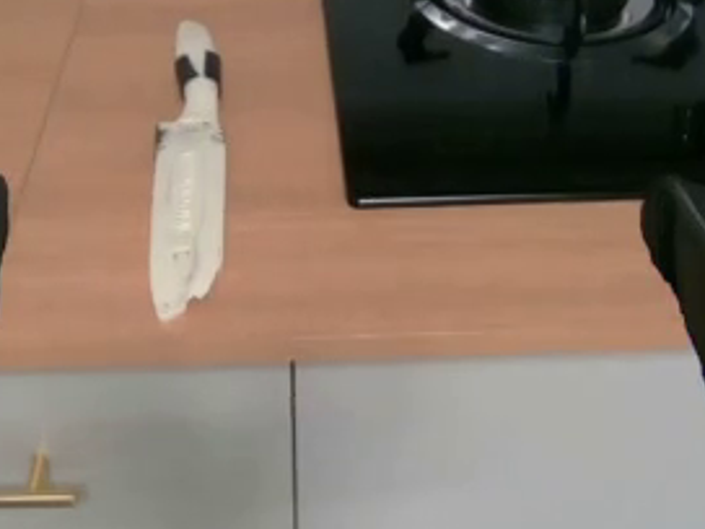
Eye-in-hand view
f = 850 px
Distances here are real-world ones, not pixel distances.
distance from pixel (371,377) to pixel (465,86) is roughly twenty-two centimetres
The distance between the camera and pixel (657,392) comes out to forty-nine centimetres.
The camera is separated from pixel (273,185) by fifty centimetres.
